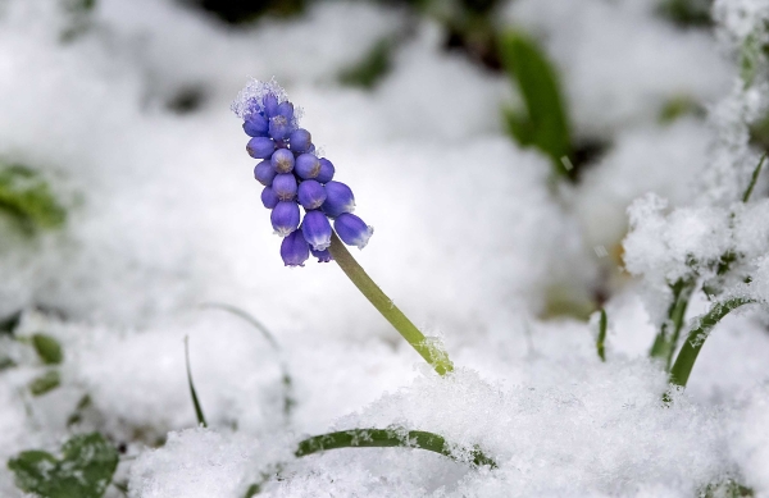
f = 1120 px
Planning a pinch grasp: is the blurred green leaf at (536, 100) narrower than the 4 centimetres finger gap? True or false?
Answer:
true
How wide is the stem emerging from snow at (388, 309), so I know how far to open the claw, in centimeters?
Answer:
0.3 centimetres
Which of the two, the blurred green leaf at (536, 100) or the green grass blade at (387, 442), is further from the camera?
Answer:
the blurred green leaf
